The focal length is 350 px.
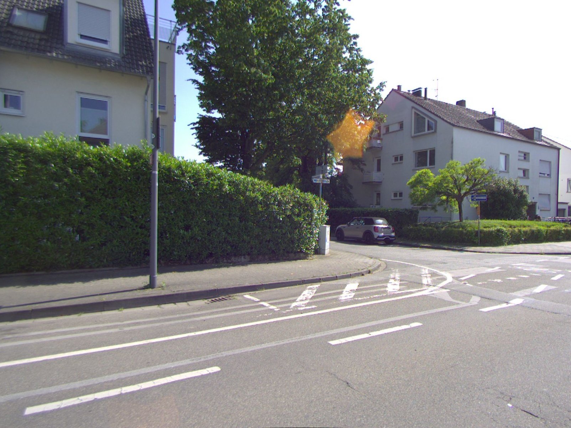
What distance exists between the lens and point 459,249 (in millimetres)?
14858

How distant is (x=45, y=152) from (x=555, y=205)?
40.6 metres

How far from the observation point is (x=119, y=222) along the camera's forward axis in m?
8.51

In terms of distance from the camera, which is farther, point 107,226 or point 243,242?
point 243,242

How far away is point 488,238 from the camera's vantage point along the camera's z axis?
17.4m

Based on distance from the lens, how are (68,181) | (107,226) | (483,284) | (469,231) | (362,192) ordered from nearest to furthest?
1. (483,284)
2. (68,181)
3. (107,226)
4. (469,231)
5. (362,192)

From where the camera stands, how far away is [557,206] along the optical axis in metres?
33.9

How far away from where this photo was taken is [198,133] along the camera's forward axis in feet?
60.4

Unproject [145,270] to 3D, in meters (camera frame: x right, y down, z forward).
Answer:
(-3.33, 1.30, 8.60)

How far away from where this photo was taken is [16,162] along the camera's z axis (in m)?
7.48

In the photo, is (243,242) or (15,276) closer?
(15,276)

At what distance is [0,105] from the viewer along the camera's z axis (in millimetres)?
11823

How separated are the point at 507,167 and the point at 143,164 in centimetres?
2914

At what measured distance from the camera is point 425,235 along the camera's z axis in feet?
63.1

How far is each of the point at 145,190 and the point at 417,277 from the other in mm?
6864

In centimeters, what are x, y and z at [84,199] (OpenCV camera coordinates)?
(-453, -31, 818)

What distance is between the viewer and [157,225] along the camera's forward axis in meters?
8.90

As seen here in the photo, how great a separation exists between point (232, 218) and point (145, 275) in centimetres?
270

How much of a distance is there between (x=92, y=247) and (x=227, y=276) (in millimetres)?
3223

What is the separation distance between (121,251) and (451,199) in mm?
20103

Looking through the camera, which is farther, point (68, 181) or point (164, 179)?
point (164, 179)

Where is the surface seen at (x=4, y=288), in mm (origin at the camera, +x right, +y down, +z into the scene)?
(-5210, 1323, 6829)

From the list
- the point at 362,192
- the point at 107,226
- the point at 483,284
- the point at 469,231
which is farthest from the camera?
the point at 362,192
